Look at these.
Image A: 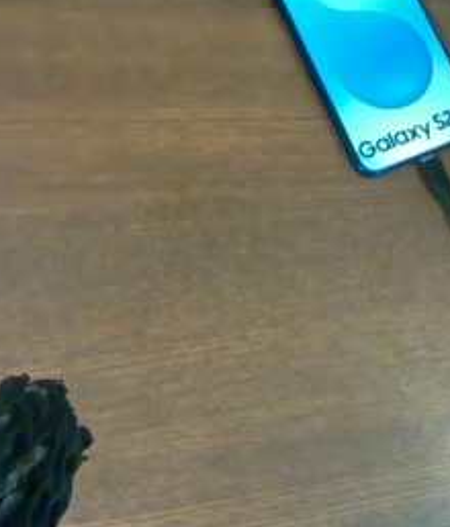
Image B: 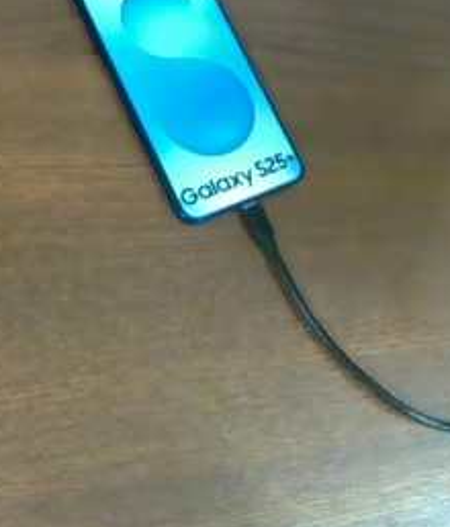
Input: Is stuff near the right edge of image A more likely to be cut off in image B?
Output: no
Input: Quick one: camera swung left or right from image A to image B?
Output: right
